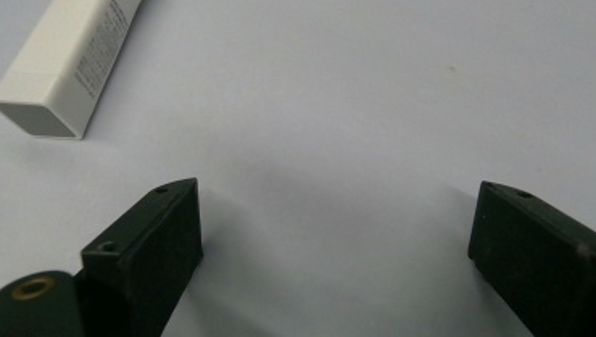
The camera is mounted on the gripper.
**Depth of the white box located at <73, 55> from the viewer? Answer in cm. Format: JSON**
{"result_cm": 11.4}

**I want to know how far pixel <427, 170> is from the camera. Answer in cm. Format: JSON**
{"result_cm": 11.5}

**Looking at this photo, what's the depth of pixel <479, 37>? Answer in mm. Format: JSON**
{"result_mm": 146}

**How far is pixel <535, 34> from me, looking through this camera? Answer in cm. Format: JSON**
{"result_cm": 14.7}

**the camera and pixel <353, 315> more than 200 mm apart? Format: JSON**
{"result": false}

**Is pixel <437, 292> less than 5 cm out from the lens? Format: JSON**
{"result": false}

